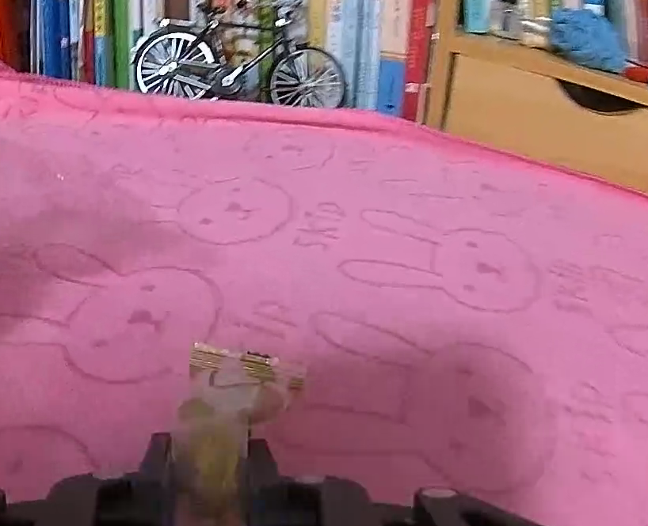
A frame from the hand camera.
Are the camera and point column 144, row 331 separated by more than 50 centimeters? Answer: no
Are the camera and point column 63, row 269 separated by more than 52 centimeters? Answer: no
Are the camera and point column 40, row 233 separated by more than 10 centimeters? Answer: yes
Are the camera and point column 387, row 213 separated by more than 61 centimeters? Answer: no
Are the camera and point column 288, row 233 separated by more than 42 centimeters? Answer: no
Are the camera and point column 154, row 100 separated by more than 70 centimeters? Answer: no
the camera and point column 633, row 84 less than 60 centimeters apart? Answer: yes
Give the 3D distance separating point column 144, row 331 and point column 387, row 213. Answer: 16.2 centimeters
